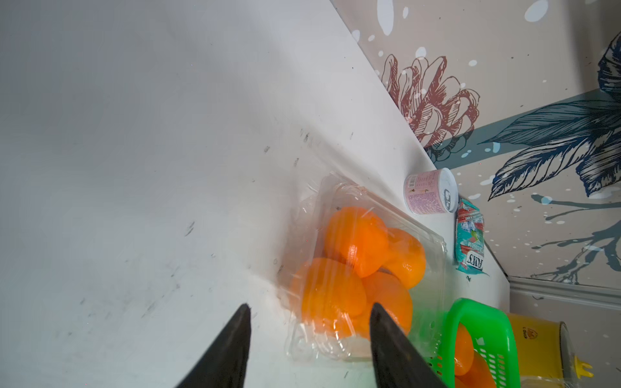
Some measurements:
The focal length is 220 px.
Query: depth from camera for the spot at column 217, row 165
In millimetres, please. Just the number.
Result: 210
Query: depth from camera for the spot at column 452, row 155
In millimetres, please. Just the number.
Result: 512
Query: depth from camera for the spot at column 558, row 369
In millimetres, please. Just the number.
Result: 484
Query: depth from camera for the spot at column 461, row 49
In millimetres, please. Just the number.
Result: 358
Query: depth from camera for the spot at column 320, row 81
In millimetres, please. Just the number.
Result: 310
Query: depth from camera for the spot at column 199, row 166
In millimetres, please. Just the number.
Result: 200
